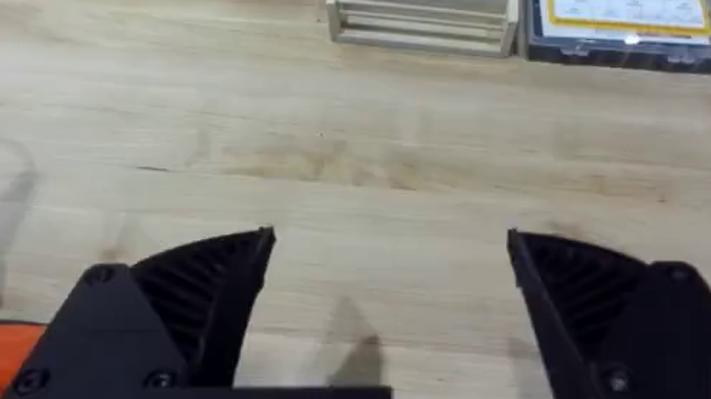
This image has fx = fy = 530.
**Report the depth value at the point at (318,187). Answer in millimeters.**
472

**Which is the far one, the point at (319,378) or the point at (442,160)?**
point at (442,160)

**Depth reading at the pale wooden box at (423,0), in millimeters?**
516

